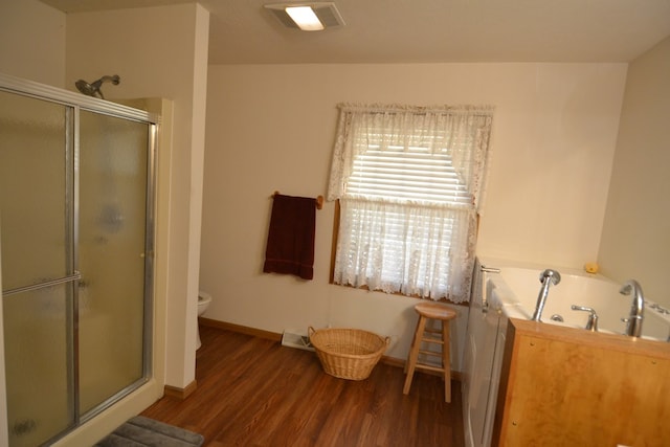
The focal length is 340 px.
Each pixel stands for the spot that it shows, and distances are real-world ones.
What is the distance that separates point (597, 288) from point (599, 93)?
1.24 m

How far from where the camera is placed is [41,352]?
1538 mm

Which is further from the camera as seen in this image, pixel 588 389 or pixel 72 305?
pixel 72 305

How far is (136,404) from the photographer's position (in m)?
1.90

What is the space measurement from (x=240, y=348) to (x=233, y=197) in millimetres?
1242

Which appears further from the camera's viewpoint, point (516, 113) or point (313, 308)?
point (313, 308)

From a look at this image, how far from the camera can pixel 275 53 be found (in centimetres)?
249

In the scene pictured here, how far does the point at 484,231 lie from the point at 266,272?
1.73 m

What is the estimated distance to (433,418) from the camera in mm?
2059

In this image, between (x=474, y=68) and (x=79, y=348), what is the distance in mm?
2863

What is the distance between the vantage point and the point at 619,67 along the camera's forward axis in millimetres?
2166

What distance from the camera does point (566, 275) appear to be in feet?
7.02

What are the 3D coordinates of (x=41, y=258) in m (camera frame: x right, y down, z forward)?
(-1.28, 0.15, 1.49)

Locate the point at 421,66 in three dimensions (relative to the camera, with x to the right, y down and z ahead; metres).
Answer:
(0.62, -1.12, 2.44)

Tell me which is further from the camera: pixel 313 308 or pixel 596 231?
pixel 313 308

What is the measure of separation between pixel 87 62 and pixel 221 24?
0.84m

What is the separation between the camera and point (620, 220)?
2.06 meters

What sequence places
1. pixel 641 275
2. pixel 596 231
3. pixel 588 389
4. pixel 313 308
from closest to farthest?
pixel 588 389, pixel 641 275, pixel 596 231, pixel 313 308

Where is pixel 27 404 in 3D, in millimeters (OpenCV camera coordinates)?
(-1357, 800, 1512)

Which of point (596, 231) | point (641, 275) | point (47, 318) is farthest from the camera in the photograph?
point (596, 231)

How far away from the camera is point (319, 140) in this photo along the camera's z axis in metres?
2.69

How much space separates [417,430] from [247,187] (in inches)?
83.6

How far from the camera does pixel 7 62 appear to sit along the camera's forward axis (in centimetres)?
190
